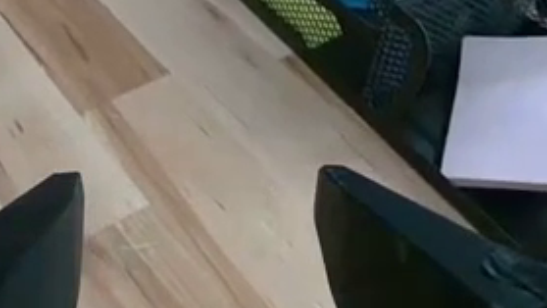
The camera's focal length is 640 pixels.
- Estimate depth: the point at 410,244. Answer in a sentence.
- The distance from the camera to the point at 410,244 is 81 mm.
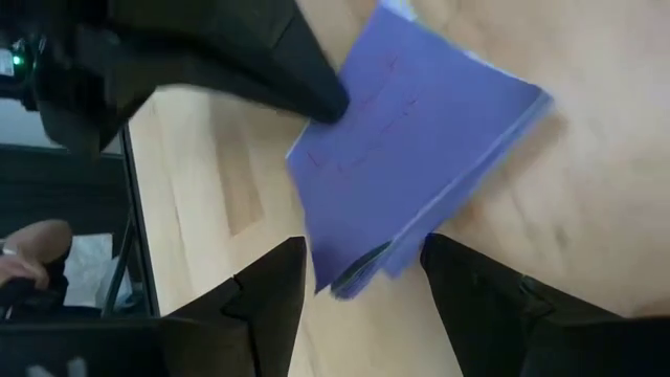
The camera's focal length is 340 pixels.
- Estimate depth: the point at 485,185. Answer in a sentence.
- The distance from the camera to the point at 485,185 is 86 mm.
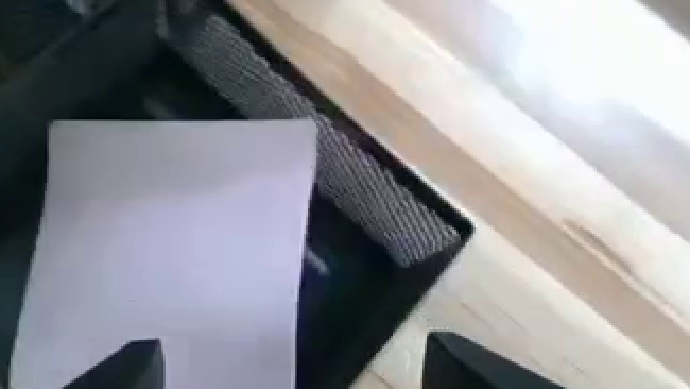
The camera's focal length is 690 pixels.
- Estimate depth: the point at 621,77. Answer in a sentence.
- The distance from the camera to the point at 621,77 is 270 mm.
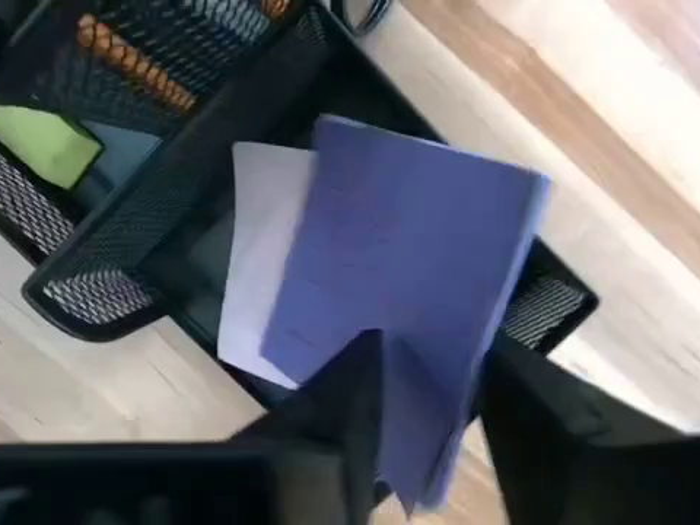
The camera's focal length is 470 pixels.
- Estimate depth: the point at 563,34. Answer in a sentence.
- The distance from the camera to the point at 563,34 is 149 mm.
